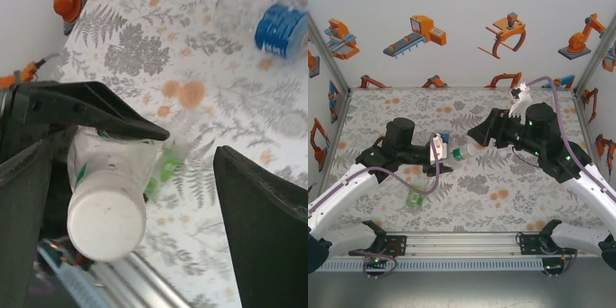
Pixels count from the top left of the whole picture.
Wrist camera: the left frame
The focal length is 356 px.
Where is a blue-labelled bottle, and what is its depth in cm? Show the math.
Location: (286, 31)
Edge pixels: (265, 52), (284, 5)
Size in pixels = √((284 − 265)² + (52 − 5)²) = 51 px
True size ≈ 6.2 cm
Distance from the camera = focal length × true size / size in pixels = 356 × 6.2 / 51 = 43.3 cm
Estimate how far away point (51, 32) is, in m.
0.85
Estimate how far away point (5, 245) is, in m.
0.10
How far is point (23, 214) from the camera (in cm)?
11.1
